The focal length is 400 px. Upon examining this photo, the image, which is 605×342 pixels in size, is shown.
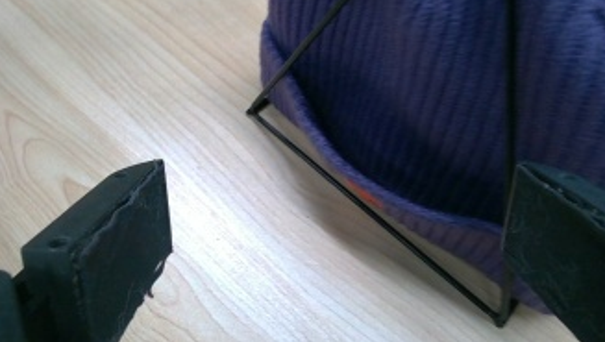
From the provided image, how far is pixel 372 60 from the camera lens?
0.576 feet

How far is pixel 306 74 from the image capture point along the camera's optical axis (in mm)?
215

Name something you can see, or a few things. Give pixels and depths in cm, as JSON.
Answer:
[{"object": "beanie", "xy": [481, 50], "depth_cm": 13.4}]

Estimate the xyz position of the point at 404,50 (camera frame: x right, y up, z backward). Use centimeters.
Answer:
(3.9, 4.6, -15.2)

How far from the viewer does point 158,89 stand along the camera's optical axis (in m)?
0.28

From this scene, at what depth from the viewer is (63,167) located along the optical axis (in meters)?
0.24

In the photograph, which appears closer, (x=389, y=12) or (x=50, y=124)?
(x=389, y=12)

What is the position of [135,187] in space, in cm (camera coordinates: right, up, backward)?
(-3.3, -0.3, -7.9)

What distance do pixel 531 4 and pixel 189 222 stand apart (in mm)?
187

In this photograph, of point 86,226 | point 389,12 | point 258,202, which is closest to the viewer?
point 86,226

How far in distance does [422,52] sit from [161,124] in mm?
178

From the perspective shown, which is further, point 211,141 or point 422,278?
point 211,141

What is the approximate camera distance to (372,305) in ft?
0.68

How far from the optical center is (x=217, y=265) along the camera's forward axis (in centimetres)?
21.3

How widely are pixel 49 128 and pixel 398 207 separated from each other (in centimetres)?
22.0

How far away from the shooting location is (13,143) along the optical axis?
0.24 metres

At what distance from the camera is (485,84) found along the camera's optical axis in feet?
0.46

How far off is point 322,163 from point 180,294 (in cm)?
11.1
